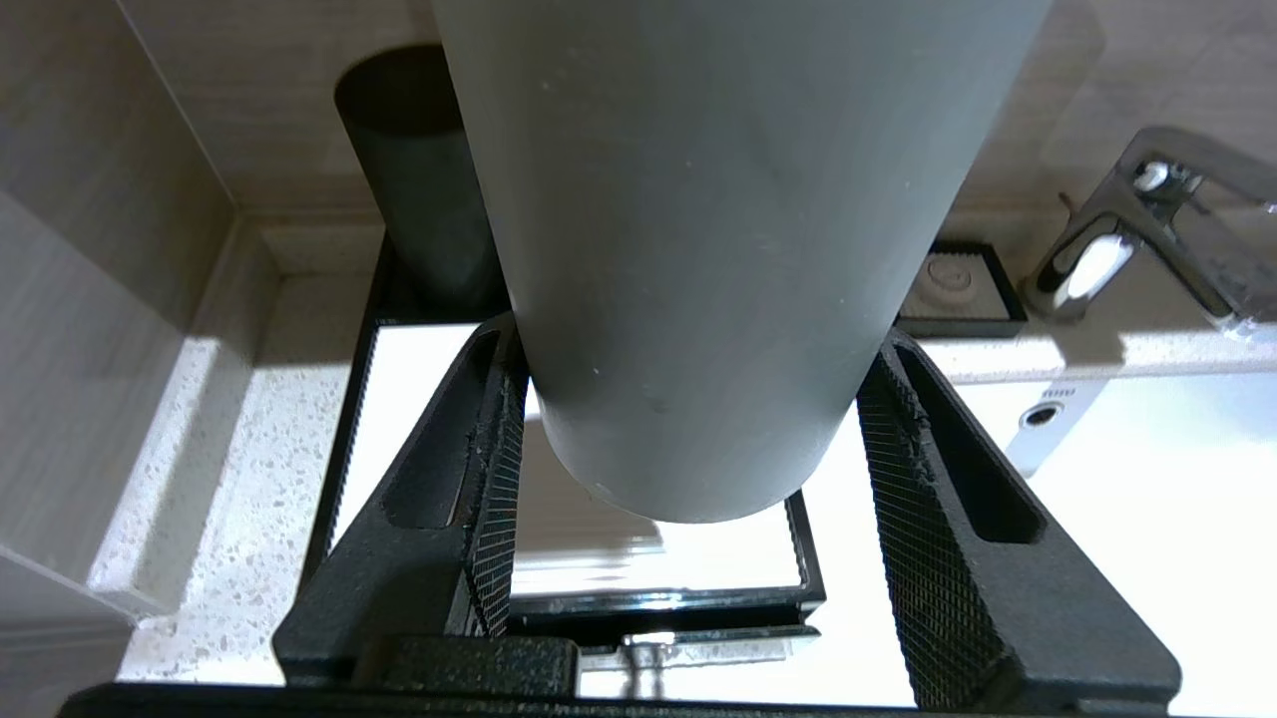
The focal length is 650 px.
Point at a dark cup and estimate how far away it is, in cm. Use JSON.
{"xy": [396, 98], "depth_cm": 28.9}
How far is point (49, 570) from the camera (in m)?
0.26
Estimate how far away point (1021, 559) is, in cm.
7.6
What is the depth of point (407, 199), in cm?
30.0
